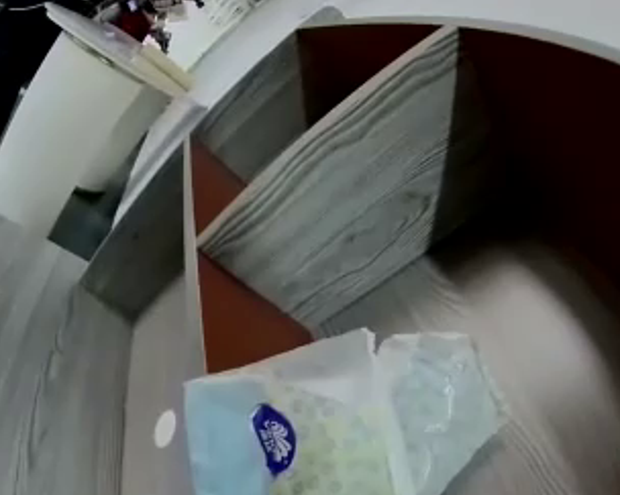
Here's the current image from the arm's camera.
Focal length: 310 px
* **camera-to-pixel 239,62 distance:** 58 inches
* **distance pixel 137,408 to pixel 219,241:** 14 inches
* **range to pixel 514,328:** 7 inches
